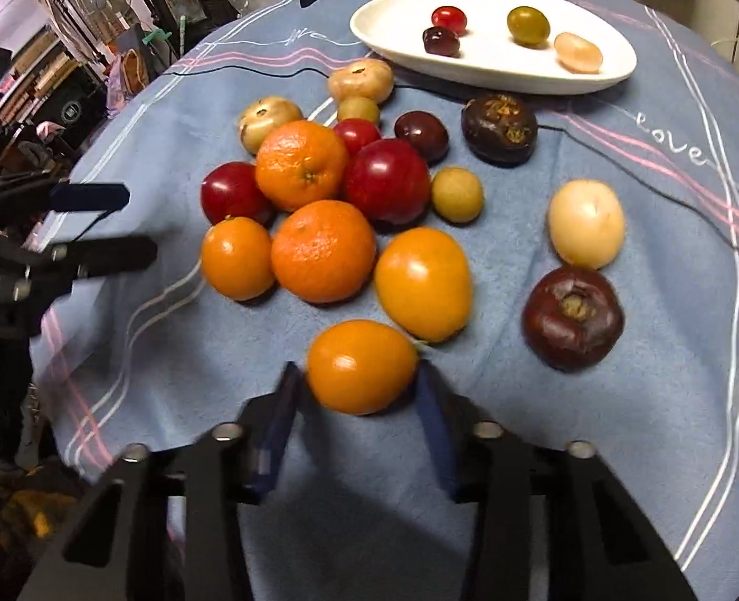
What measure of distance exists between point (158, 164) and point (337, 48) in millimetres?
202

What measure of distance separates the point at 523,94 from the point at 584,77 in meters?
0.050

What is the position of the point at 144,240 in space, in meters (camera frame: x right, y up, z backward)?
(-0.099, 0.026, -0.116)

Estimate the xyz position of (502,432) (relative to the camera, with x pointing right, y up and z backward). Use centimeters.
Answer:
(3.5, -3.5, -7.6)

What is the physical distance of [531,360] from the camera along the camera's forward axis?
4.60 inches

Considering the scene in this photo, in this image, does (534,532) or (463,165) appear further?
(463,165)

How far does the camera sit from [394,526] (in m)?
0.102

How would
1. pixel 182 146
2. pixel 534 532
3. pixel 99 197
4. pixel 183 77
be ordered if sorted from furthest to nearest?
pixel 183 77 → pixel 182 146 → pixel 99 197 → pixel 534 532

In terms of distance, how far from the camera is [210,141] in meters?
0.221

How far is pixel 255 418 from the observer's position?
85 millimetres

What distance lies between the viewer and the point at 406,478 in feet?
0.360

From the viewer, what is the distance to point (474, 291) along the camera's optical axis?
5.25 inches

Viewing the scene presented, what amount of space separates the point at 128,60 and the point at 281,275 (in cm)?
210.7

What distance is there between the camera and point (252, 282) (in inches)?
5.40

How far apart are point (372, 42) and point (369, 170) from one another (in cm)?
13.5

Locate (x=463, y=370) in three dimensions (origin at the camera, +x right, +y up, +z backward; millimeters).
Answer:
(37, -27, -121)

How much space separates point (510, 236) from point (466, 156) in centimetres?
5.7

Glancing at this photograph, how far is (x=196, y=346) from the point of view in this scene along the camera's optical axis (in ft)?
0.487

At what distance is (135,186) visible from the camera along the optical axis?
0.748ft

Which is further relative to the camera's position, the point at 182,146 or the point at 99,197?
the point at 182,146

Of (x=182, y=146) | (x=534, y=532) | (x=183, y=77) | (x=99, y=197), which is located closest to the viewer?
(x=534, y=532)

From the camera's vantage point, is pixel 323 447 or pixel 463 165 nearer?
pixel 323 447

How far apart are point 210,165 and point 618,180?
0.273m
